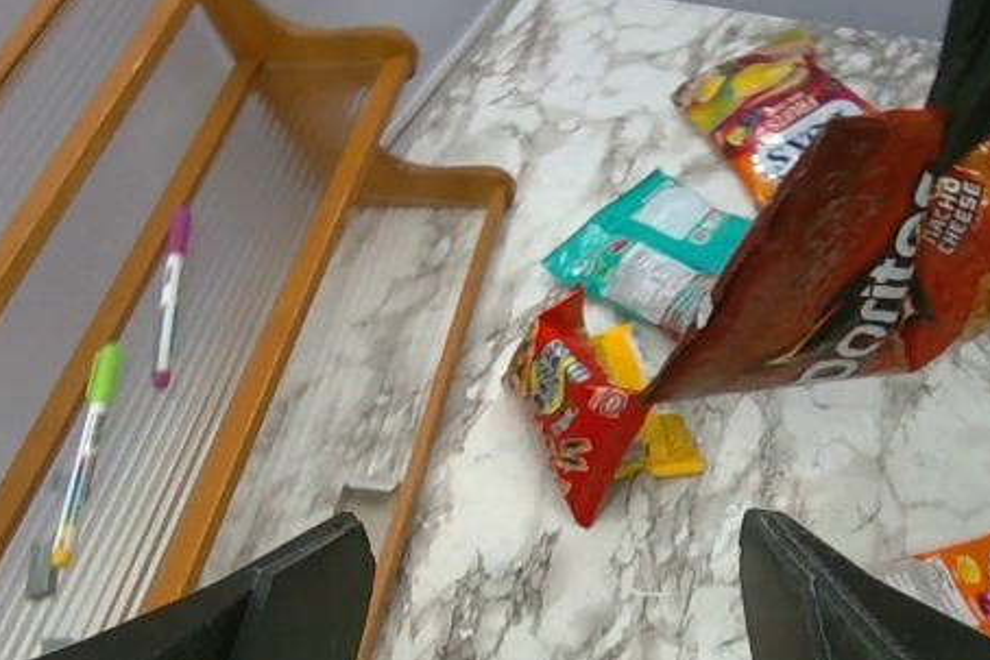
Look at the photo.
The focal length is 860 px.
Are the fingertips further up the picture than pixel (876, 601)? yes
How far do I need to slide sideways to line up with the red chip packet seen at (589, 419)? 7 mm right
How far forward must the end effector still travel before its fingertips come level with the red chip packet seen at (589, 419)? approx. 261 mm
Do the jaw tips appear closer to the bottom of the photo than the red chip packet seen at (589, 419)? yes
